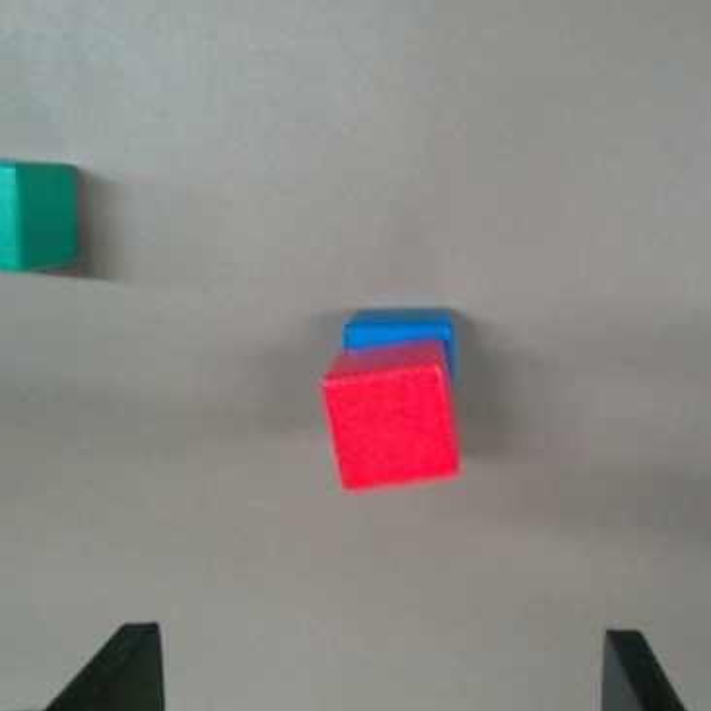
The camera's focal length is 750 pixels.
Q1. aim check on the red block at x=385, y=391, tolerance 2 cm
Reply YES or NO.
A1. NO

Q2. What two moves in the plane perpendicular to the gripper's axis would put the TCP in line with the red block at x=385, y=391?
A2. Shift 10 mm left and 36 mm up.

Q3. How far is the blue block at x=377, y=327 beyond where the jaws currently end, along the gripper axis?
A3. 190 mm forward.

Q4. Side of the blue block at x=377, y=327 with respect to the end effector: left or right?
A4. Left, no doubt.

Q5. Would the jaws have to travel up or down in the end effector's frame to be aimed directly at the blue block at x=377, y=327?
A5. The gripper should go up.

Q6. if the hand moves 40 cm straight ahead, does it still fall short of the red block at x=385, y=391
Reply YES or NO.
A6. NO

